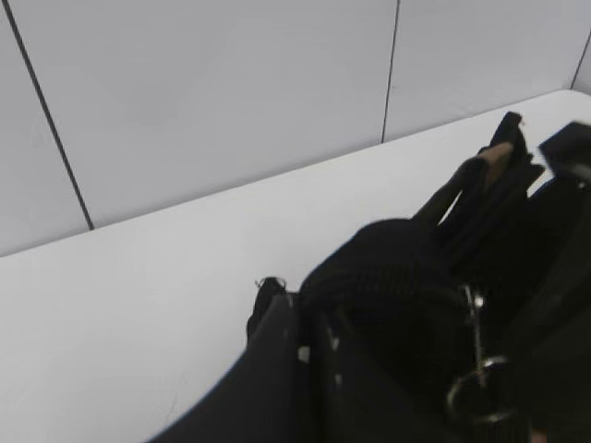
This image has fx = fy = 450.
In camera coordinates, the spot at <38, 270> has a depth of 0.471 metres.
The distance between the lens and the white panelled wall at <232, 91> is 0.512 metres.
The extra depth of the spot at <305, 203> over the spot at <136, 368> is 0.178 metres.
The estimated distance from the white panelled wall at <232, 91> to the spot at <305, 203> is 0.155 metres.
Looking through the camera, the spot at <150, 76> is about 0.459 metres away.
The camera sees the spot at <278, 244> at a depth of 0.492 metres.
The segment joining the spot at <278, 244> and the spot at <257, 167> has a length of 0.137 metres.
